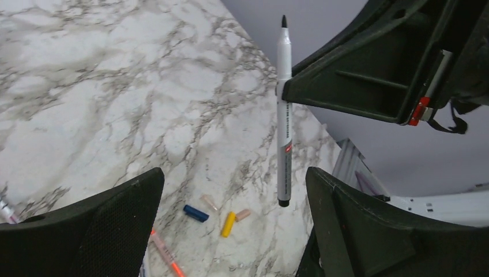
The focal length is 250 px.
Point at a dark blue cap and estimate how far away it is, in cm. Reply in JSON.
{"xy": [199, 216], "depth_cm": 38.9}
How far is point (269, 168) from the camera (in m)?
0.535
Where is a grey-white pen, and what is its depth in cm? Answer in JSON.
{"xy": [284, 60], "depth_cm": 15.2}
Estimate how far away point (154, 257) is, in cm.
33.7
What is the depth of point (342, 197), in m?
0.097
